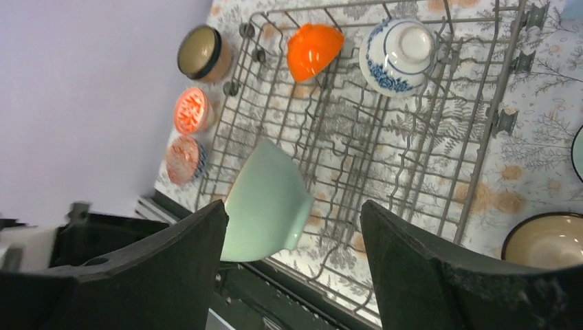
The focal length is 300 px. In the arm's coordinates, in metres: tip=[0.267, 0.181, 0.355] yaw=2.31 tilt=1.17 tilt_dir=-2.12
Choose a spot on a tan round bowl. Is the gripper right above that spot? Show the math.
Tan round bowl: at (543, 242)
Where the gripper would land: (428, 220)
Error right in the image ≈ 0.127 m
Error up in the image ≈ -0.030 m
Image right, in the arm's axes = (cos(yaw), sin(yaw)) = (cos(2.31), sin(2.31)) = (-0.674, 0.739)
Image up, in the arm's axes = (-sin(yaw), cos(yaw)) = (-0.739, -0.674)
Move = error right × image right + error up × image up = 0.127 × (-0.674, 0.739) + (-0.030) × (-0.739, -0.674) = (-0.063, 0.114) m
Goal = tip + move = (0.267, 0.181) + (-0.063, 0.114) = (0.204, 0.295) m
Distance to move = √((-0.063)² + 0.114²) = 0.130 m
Lined up (within 0.02 m)? 0.130 ≥ 0.02, so no
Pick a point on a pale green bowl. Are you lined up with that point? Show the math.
Pale green bowl: at (270, 202)
Where the gripper would land: (428, 220)
Error right in the image ≈ -0.065 m
Error up in the image ≈ 0.009 m
Image right, in the arm's axes = (cos(yaw), sin(yaw)) = (cos(2.31), sin(2.31)) = (-0.674, 0.739)
Image up, in the arm's axes = (-sin(yaw), cos(yaw)) = (-0.739, -0.674)
Move = error right × image right + error up × image up = -0.065 × (-0.674, 0.739) + 0.009 × (-0.739, -0.674) = (0.037, -0.054) m
Goal = tip + move = (0.267, 0.181) + (0.037, -0.054) = (0.304, 0.127) m
Distance to move = √(0.037² + (-0.054)²) = 0.065 m
Lined up (within 0.02 m)? 0.065 ≥ 0.02, so no
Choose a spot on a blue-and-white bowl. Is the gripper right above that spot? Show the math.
Blue-and-white bowl: at (397, 48)
Where the gripper would land: (428, 220)
Error right in the image ≈ 0.000 m
Error up in the image ≈ 0.226 m
Image right, in the arm's axes = (cos(yaw), sin(yaw)) = (cos(2.31), sin(2.31)) = (-0.674, 0.739)
Image up, in the arm's axes = (-sin(yaw), cos(yaw)) = (-0.739, -0.674)
Move = error right × image right + error up × image up = 0.000 × (-0.674, 0.739) + 0.226 × (-0.739, -0.674) = (-0.167, -0.152) m
Goal = tip + move = (0.267, 0.181) + (-0.167, -0.152) = (0.100, 0.029) m
Distance to move = √((-0.167)² + (-0.152)²) = 0.226 m
Lined up (within 0.02 m)? 0.226 ≥ 0.02, so no
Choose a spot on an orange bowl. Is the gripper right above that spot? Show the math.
Orange bowl: at (314, 45)
Where the gripper would land: (428, 220)
Error right in the image ≈ -0.137 m
Error up in the image ≈ 0.291 m
Image right, in the arm's axes = (cos(yaw), sin(yaw)) = (cos(2.31), sin(2.31)) = (-0.674, 0.739)
Image up, in the arm's axes = (-sin(yaw), cos(yaw)) = (-0.739, -0.674)
Move = error right × image right + error up × image up = -0.137 × (-0.674, 0.739) + 0.291 × (-0.739, -0.674) = (-0.123, -0.297) m
Goal = tip + move = (0.267, 0.181) + (-0.123, -0.297) = (0.144, -0.116) m
Distance to move = √((-0.123)² + (-0.297)²) = 0.321 m
Lined up (within 0.02 m)? 0.321 ≥ 0.02, so no
